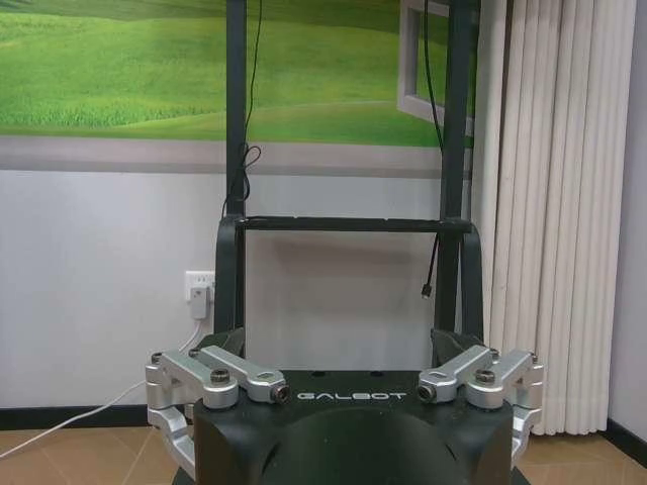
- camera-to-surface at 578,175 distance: 966 mm
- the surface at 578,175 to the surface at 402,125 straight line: 451 mm
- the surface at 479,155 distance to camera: 981 mm
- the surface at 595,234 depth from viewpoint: 986 mm
